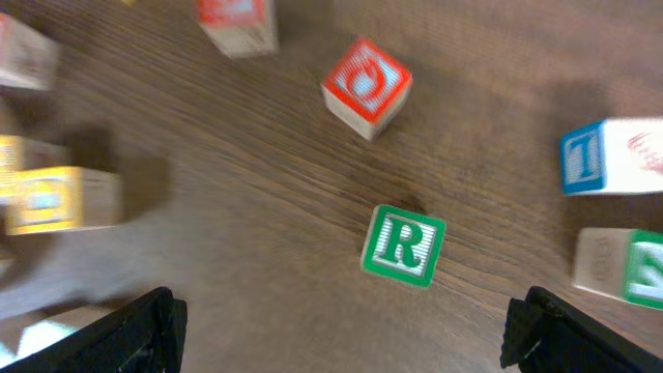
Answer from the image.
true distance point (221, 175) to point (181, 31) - 3.6 inches.
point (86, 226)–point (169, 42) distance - 4.4 inches.
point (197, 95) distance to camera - 7.6 inches.
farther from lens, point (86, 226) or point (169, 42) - Point (169, 42).
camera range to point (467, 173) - 7.0 inches.
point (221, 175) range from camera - 7.4 inches.
